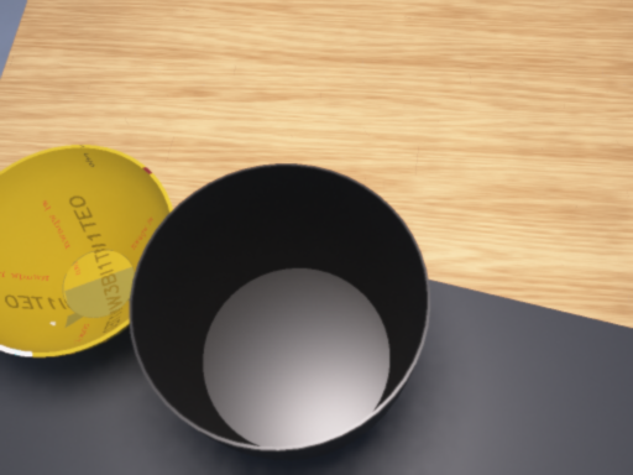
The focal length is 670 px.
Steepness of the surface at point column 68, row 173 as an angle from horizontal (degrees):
62
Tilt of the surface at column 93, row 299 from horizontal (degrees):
0
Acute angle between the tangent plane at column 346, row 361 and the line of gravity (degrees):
90
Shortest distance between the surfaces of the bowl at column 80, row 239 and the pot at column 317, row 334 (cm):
0.5
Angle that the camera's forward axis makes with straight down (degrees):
25
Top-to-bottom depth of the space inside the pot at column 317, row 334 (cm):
10.9
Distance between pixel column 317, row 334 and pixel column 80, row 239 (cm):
16.6
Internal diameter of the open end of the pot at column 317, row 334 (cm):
13.5
